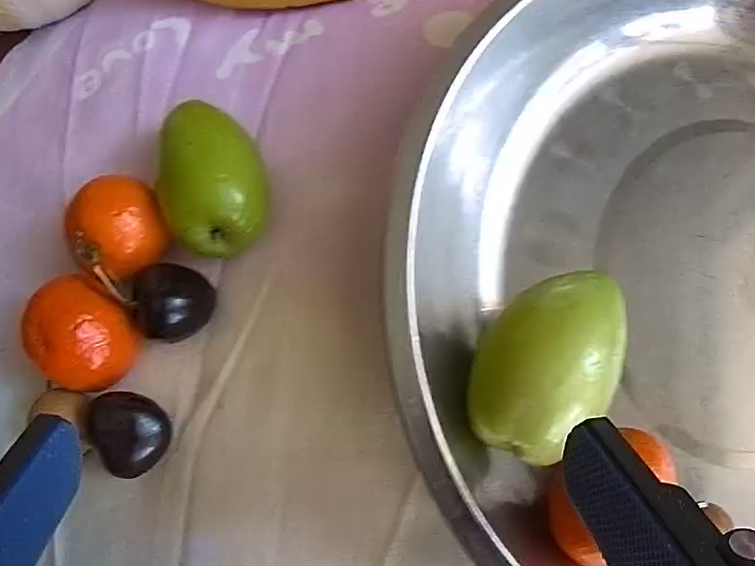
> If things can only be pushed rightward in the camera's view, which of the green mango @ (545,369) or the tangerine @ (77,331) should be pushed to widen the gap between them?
the green mango
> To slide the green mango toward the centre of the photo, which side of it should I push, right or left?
right
